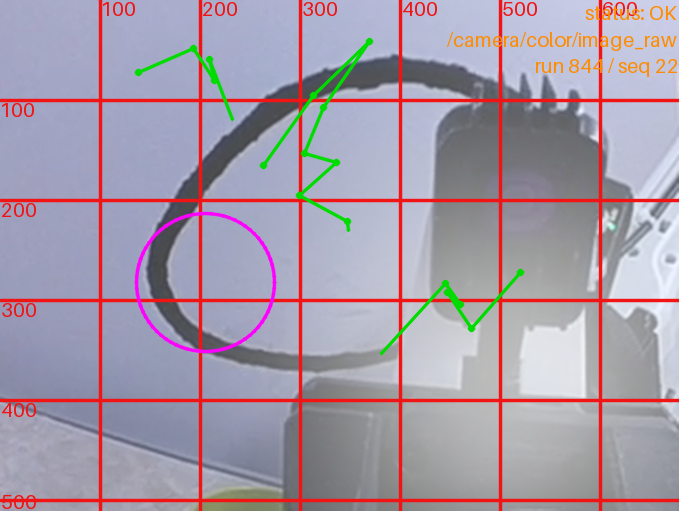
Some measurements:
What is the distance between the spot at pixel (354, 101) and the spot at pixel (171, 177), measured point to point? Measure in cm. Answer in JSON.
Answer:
{"result_cm": 18.4}
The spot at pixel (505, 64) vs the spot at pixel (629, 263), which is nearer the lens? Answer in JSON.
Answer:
{"result": "spot at pixel (629, 263)"}
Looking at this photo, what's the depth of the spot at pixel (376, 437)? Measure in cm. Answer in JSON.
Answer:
{"result_cm": 17.3}
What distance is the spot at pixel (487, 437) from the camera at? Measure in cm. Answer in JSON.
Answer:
{"result_cm": 17.5}
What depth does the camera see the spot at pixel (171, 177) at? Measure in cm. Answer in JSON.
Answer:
{"result_cm": 70.4}
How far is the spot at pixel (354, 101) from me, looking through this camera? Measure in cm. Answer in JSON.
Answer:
{"result_cm": 66.8}
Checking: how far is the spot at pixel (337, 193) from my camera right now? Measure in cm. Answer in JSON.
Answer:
{"result_cm": 68.8}
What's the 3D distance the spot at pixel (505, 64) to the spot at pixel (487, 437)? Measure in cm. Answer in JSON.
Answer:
{"result_cm": 52.5}
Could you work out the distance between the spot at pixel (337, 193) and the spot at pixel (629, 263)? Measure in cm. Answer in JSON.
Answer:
{"result_cm": 38.5}
